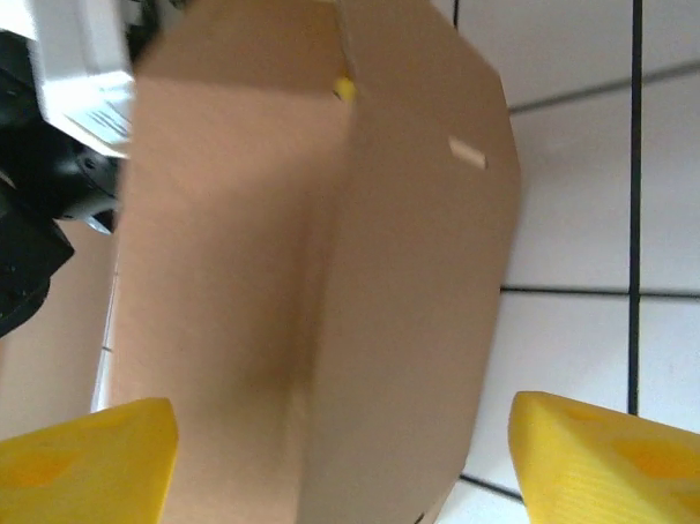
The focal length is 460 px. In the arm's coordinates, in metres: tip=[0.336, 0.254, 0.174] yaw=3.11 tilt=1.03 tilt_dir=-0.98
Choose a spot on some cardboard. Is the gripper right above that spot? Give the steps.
Cardboard: at (315, 240)
Spot straight below the gripper: (595, 402)
Gap right in the image ≈ 0.000 m
Gap up in the image ≈ 0.037 m
Image right, in the arm's axes = (cos(yaw), sin(yaw)) = (cos(3.11), sin(3.11)) = (-1.000, 0.032)
Image up, in the arm's axes = (-sin(yaw), cos(yaw)) = (-0.032, -1.000)
Move = gap right × image right + gap up × image up = 0.000 × (-1.000, 0.032) + 0.037 × (-0.032, -1.000) = (-0.001, -0.037) m
Target = tip + move = (0.336, 0.254) + (-0.001, -0.037) = (0.335, 0.217) m
Distance to move = √((-0.001)² + (-0.037)²) = 0.037 m
Lined up (within 0.02 m)? 0.037 ≥ 0.02, so no
